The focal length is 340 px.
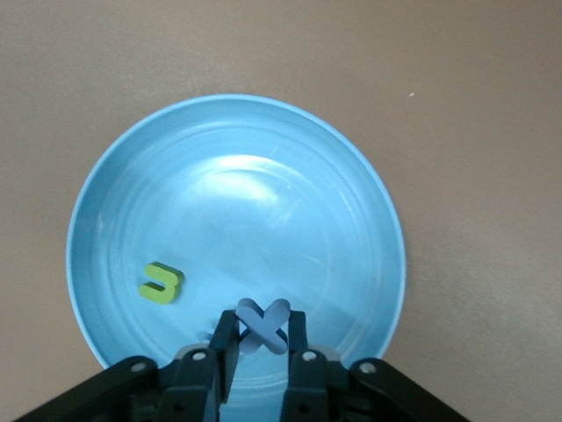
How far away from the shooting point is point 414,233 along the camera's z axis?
21.2cm

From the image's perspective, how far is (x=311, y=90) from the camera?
0.210 m

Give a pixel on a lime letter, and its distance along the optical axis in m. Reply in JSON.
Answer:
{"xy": [175, 285], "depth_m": 0.212}

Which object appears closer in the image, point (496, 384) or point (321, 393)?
point (321, 393)

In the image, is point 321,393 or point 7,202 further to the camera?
point 7,202

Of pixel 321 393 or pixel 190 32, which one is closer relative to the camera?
pixel 321 393

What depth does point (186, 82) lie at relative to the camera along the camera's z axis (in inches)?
8.44

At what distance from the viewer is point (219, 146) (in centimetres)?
20.7

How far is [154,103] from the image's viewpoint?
0.712 feet

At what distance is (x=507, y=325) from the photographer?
21.2 cm

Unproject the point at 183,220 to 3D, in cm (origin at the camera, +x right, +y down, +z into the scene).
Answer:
(-6.4, 0.3, 21.6)

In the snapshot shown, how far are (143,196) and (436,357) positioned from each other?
21.2 centimetres

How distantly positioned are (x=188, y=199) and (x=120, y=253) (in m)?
0.056

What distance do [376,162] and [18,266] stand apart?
0.817 feet

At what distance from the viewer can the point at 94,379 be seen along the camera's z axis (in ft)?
0.343

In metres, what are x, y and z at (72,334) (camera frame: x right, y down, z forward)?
(-0.145, 0.082, 0.231)

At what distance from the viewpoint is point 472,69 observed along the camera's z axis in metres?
0.202

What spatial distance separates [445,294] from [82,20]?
0.289 meters
